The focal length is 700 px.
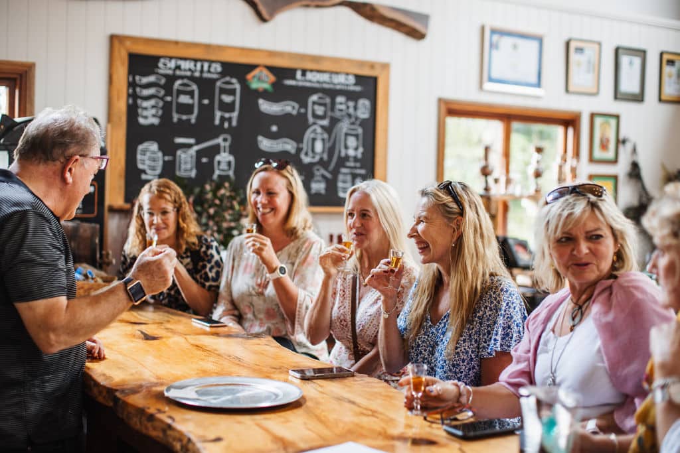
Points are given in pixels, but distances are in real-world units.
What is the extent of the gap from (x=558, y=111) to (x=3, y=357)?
18.3ft

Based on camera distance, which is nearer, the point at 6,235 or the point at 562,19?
the point at 6,235

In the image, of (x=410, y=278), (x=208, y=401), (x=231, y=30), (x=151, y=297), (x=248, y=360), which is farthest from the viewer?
(x=231, y=30)

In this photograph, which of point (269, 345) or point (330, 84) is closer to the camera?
point (269, 345)

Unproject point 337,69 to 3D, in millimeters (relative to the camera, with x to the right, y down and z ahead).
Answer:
(-19, -1255, 5633)

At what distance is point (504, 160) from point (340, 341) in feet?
12.8

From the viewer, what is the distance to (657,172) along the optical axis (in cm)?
686

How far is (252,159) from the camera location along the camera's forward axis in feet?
17.7

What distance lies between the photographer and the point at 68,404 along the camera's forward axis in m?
2.03

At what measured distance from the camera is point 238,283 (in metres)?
3.52

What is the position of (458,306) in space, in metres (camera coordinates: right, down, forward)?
(0.39, 0.26, 2.33)

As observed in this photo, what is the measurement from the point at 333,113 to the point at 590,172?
8.49ft

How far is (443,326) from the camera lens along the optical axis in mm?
2422

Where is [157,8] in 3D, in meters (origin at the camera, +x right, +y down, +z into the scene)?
(-1.31, -1.56, 5.04)

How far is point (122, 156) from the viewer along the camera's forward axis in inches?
196

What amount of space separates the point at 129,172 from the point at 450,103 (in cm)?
277

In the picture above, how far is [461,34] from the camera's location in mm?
6051

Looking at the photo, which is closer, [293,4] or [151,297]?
[151,297]

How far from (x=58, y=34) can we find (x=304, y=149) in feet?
6.41

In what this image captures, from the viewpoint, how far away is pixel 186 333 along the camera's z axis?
282cm

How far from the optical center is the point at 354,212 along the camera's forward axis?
306 cm

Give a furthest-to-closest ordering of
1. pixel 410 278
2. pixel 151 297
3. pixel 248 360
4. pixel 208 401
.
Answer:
pixel 151 297
pixel 410 278
pixel 248 360
pixel 208 401

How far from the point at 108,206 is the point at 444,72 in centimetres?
298
